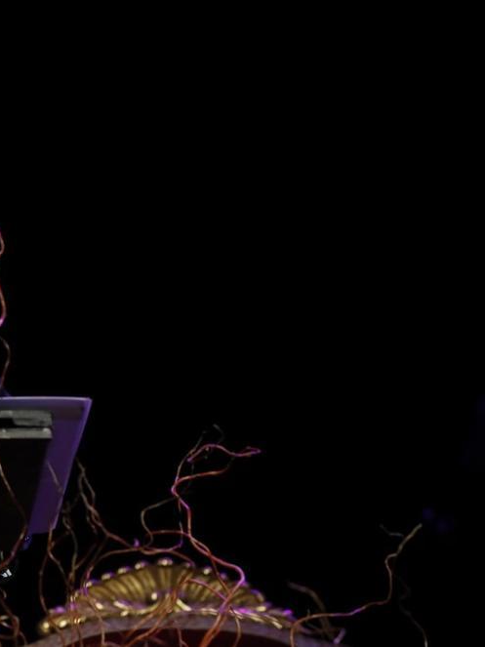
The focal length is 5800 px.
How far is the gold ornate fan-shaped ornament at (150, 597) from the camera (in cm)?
704.2
